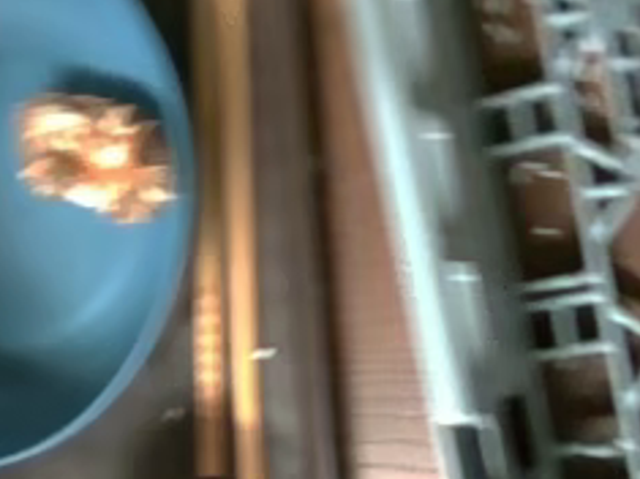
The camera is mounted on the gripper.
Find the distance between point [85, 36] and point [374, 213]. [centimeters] 12.9 centimeters.
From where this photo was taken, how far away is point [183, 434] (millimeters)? 334 millimeters.
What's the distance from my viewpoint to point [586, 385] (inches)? 11.2 inches.
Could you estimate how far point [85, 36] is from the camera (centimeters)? 33.8 centimeters.
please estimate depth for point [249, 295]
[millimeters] 325 millimeters.
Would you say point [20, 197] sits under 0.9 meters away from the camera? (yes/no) Yes.
